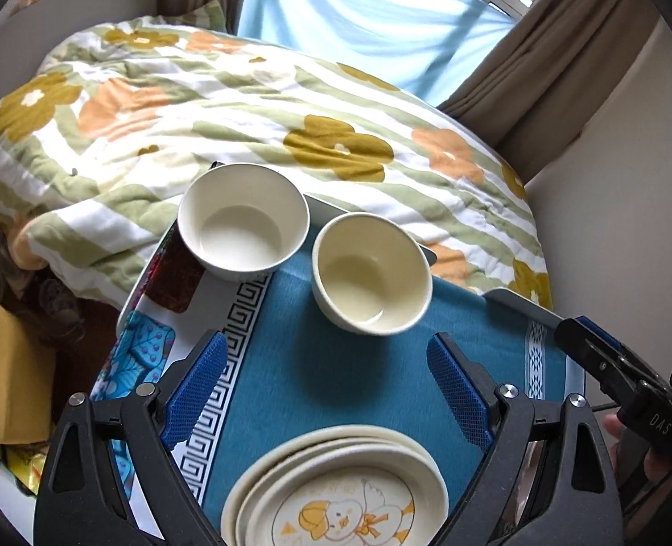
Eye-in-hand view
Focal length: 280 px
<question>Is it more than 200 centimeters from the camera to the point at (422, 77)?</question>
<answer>no</answer>
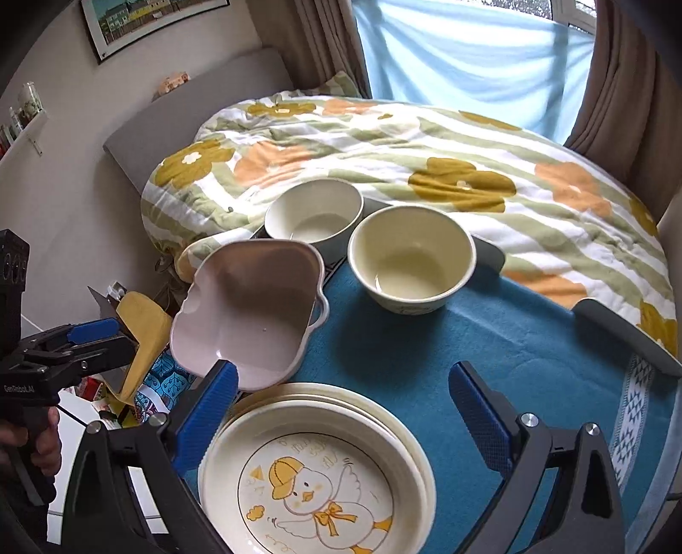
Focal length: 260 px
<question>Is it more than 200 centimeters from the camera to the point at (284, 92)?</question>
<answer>no</answer>
